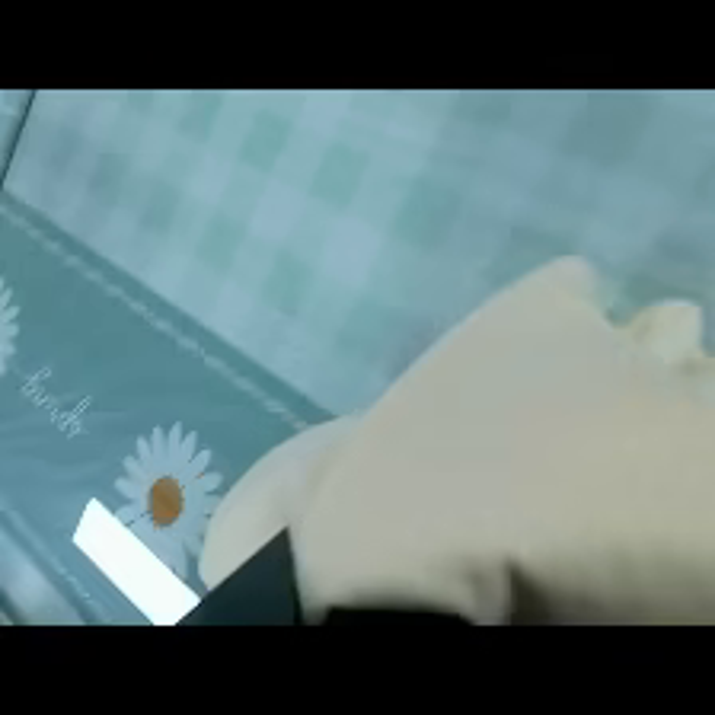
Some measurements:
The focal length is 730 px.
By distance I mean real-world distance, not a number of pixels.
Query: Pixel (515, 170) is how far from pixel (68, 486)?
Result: About 45.9 cm.
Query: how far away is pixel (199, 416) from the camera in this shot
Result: About 58.1 cm.
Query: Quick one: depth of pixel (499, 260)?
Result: About 44.8 cm.
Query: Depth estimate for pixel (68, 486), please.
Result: About 66.0 cm.
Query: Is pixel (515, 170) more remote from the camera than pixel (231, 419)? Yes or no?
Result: No.
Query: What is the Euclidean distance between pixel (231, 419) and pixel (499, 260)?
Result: About 23.3 cm.
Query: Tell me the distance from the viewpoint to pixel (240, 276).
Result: About 56.9 cm.
